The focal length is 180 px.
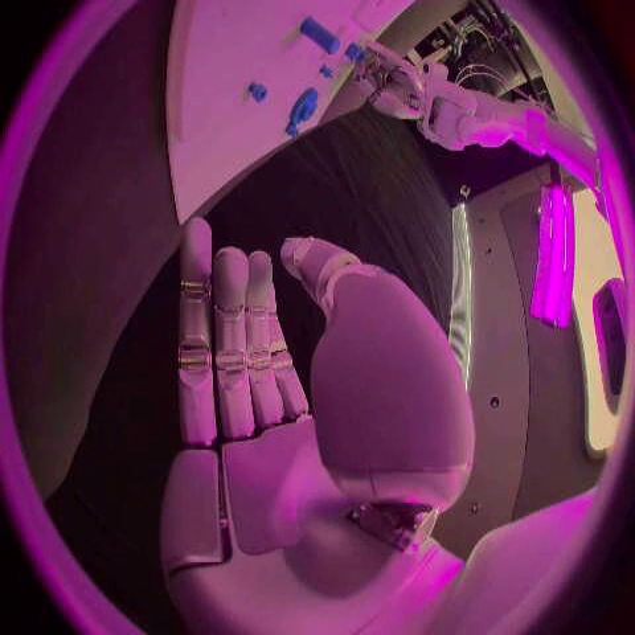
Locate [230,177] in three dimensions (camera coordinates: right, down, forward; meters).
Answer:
(-0.129, -0.173, 0.228)

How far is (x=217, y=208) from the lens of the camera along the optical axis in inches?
10.67

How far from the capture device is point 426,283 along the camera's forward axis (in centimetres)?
133.0

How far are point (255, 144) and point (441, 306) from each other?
6.288 feet

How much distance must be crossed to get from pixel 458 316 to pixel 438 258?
581mm

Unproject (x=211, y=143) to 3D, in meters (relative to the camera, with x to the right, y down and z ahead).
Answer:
(-0.108, -0.146, 0.135)

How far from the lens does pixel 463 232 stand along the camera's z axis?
1.865 meters

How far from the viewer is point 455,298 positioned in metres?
1.706

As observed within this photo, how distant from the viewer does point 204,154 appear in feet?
0.454

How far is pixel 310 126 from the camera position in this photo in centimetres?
34.4

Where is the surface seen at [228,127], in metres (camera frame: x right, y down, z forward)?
(-0.093, -0.164, 0.138)

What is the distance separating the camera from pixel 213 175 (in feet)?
0.599

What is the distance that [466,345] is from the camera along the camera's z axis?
139.1 cm

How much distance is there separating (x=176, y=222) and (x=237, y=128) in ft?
0.405

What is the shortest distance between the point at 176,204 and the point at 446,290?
2.225m

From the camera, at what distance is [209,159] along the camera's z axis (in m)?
0.153
